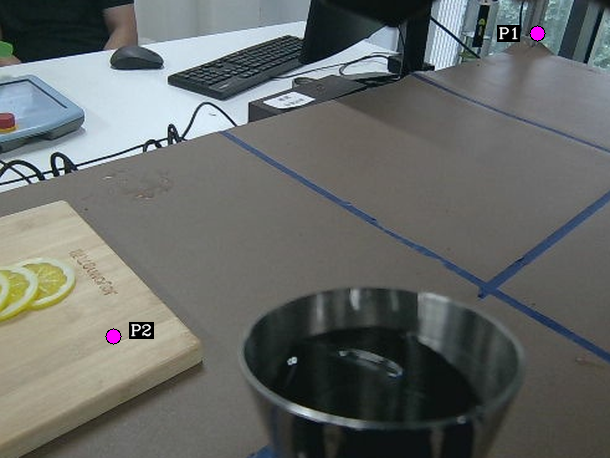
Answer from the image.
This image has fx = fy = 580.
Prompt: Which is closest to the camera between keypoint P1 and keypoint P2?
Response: keypoint P2

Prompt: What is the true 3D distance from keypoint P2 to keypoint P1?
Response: 43.0 inches

